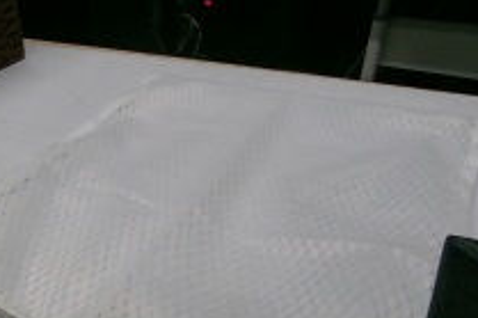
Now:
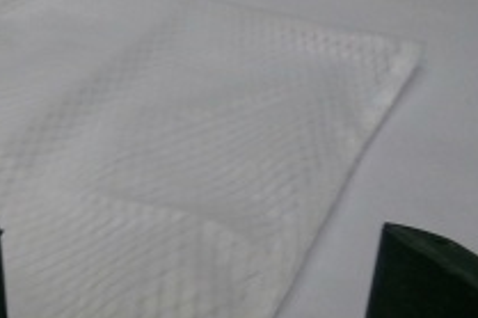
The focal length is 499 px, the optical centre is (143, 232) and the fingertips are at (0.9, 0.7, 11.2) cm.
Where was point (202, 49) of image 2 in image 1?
[309, 131]
